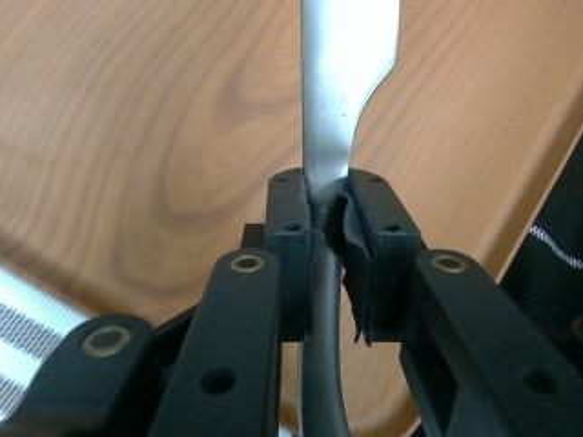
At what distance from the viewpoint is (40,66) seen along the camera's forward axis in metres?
0.15

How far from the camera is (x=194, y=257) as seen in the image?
167mm

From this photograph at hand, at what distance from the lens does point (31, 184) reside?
5.96 inches

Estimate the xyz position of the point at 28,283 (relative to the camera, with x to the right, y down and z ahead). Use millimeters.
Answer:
(-96, 24, 145)

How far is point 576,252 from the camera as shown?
0.24m

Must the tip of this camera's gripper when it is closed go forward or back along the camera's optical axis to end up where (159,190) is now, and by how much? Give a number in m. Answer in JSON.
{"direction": "forward", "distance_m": 0.056}

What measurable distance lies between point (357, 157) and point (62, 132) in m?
0.12

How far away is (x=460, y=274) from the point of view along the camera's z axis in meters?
0.07

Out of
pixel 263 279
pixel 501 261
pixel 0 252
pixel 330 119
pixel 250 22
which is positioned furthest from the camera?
pixel 501 261

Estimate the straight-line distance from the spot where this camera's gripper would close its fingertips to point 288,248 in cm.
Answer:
3.0

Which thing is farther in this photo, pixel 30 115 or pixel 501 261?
pixel 501 261

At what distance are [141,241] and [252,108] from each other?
0.07 meters

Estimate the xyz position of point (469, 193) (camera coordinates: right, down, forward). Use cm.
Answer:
(9.1, -1.3, 20.1)

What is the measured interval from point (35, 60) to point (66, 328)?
10.4 centimetres

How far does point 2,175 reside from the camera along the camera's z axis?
149 millimetres

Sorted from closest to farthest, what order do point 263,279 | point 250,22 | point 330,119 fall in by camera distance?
point 263,279, point 330,119, point 250,22

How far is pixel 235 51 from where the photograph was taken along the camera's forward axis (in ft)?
0.56

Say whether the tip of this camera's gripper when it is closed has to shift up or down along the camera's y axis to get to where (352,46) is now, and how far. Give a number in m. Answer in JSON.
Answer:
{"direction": "up", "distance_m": 0.035}

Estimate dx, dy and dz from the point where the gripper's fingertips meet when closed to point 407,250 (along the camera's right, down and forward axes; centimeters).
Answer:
(1.7, 1.1, -2.9)

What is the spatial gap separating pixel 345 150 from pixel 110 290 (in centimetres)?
11.3

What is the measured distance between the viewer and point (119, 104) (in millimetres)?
159

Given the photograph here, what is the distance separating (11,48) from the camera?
15.0cm

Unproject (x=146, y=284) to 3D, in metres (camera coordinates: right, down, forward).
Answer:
(-0.059, 0.027, 0.162)

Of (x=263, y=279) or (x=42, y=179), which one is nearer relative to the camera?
(x=263, y=279)

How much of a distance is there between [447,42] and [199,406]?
0.679 ft

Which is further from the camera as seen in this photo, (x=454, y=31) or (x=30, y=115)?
(x=454, y=31)

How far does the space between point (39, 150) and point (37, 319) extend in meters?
0.07
